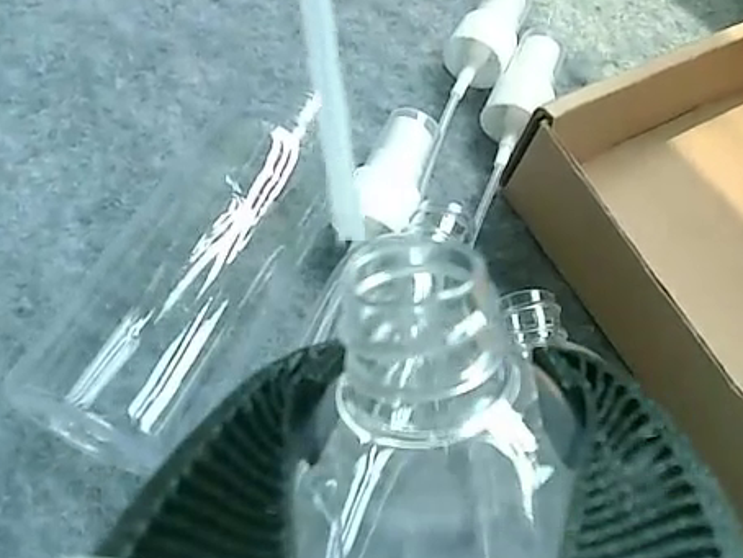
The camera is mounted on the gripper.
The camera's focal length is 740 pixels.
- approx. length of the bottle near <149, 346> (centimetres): 10.7
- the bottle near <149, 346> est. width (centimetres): 4.4
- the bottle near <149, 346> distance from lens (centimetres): 19.3
